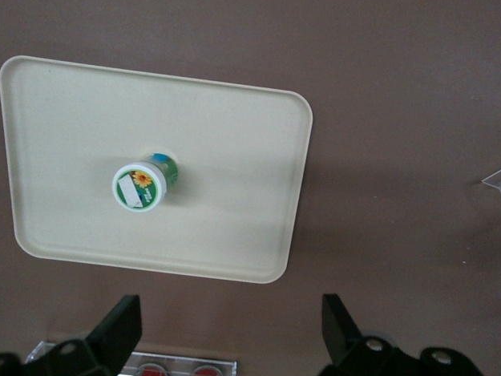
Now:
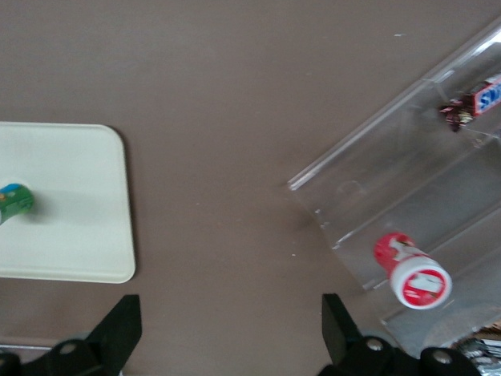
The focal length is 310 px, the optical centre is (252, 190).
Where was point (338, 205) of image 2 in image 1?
out of view
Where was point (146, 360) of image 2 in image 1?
[264, 373]
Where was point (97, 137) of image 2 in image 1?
[278, 107]
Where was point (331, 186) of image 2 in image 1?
out of view
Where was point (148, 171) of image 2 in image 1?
[329, 154]
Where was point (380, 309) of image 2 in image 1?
out of view
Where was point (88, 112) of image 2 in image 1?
[275, 76]
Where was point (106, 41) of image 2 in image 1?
out of view
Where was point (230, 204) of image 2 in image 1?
[412, 200]
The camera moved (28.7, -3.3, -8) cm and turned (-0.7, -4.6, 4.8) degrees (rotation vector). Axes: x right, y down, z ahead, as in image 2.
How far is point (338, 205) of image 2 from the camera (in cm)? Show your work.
In image 1: out of view, so can't triangulate
Depth by eye: about 47.4 cm
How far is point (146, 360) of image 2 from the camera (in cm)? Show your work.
In image 1: (264, 373)
Lens distortion: small
With the camera's turn undone = (264, 373) rotated by (0.7, 4.6, -4.8) degrees = (304, 367)
Disparity in x = 304 - 146 = 158 px
Pixels from centre = 304 - 252 = 52 px
Depth = (focal length * move right - pixels from centre * move ahead) / disparity = (310 * 28.7 - 52 * (-8)) / 158 = (8897 - (-416)) / 158 = 9313 / 158 = 58.9 cm
